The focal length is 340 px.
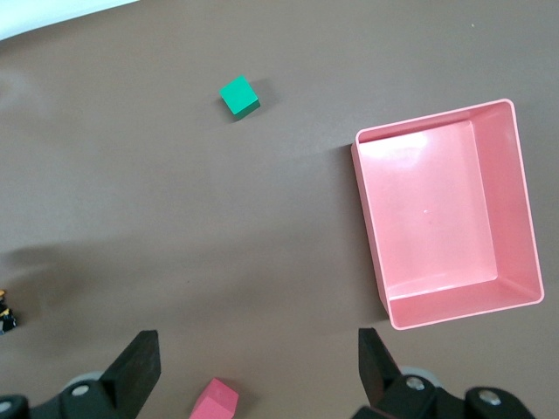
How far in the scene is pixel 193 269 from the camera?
63.3cm

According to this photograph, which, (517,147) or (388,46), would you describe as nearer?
(517,147)

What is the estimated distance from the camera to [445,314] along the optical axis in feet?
1.771

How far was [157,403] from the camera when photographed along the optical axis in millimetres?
658

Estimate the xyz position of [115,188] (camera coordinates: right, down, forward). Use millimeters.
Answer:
(-308, -42, 625)

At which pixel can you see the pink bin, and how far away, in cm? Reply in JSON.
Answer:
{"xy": [370, 228], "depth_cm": 56.9}

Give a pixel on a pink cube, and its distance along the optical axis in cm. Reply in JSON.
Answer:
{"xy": [217, 402], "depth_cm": 58.7}

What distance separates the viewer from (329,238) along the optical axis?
62.1 centimetres

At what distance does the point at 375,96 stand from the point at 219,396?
1.992ft

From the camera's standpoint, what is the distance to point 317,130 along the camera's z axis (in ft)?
1.985

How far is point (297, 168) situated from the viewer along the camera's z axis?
0.612m

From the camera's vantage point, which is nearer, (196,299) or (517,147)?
(517,147)

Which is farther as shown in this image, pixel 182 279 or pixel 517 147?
pixel 182 279

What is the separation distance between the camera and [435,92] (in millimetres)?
592

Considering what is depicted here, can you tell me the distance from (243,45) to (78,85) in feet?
1.018

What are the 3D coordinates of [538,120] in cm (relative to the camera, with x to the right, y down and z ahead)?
(45.3, -15.9, 59.0)

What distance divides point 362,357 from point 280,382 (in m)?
0.572

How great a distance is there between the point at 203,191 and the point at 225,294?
0.197 meters

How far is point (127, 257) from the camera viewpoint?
63.5 centimetres

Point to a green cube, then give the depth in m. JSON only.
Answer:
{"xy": [238, 96], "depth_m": 0.557}
